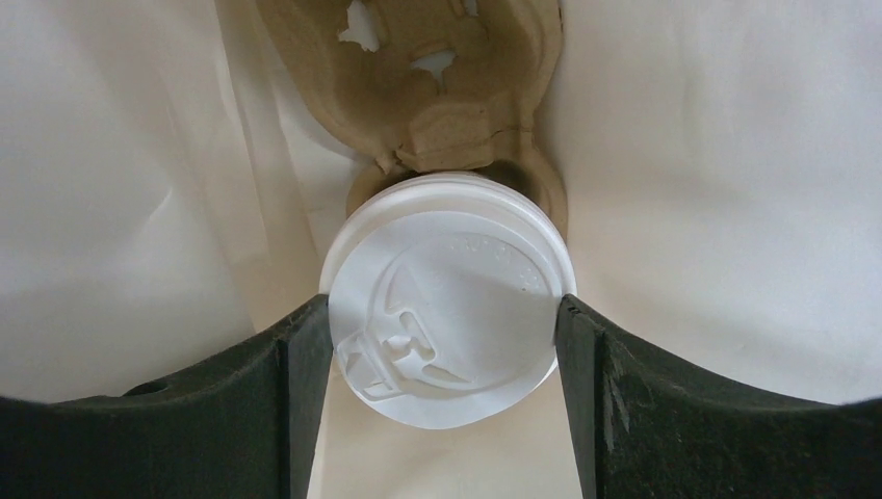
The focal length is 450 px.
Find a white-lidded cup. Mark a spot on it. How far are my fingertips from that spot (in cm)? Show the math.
Where the fingertips would meet: at (444, 303), depth: about 15.0 cm
White-lidded cup: at (447, 312), depth: about 15.0 cm
Forward = object depth - fingertip depth = 15.0 - 15.0 = 0.0 cm
Right of the fingertips: about 0.1 cm
Down from the fingertips: about 0.3 cm
Distance = sqrt(forward^2 + right^2 + down^2) = sqrt(0.0^2 + 0.1^2 + 0.3^2) = 0.3 cm
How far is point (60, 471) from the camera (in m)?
0.047
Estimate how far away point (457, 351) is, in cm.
15.4
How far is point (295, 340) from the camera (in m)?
0.107
